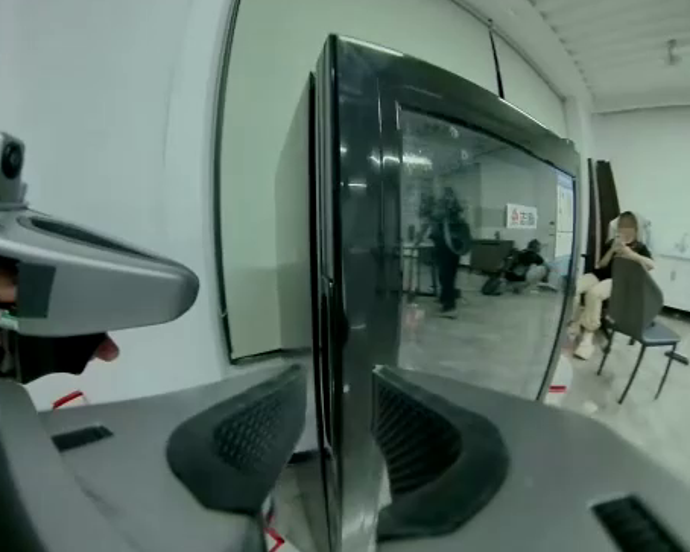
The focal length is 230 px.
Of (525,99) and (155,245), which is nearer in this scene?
(155,245)

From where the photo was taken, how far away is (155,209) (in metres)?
0.450

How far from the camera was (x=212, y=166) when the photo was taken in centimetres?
60.0

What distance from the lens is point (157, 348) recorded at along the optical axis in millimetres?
538

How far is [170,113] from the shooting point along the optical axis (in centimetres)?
40.7

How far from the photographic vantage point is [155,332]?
52.6cm

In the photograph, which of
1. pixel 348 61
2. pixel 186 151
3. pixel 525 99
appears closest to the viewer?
pixel 348 61

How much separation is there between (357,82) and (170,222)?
0.570 m

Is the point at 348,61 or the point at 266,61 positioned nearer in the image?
the point at 348,61

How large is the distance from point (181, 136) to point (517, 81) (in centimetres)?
249.4

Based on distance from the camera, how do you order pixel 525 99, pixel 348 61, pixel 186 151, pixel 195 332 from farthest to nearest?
pixel 525 99 > pixel 195 332 > pixel 186 151 > pixel 348 61

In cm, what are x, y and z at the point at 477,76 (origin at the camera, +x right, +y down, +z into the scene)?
(94.0, -133.7, 111.8)

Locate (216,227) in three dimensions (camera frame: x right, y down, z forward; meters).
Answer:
(-0.398, -0.145, 0.642)

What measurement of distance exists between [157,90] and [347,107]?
67.1 centimetres

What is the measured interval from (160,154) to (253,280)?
464 mm

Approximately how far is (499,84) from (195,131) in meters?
2.050

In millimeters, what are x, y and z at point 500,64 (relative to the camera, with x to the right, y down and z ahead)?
(1280, -1638, 1187)

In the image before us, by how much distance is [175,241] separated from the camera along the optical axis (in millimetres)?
485

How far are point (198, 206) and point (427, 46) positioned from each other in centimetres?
147.3

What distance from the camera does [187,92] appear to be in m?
0.408

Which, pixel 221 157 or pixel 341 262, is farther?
pixel 221 157

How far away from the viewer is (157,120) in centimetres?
39.8

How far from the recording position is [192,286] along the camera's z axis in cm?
9.1
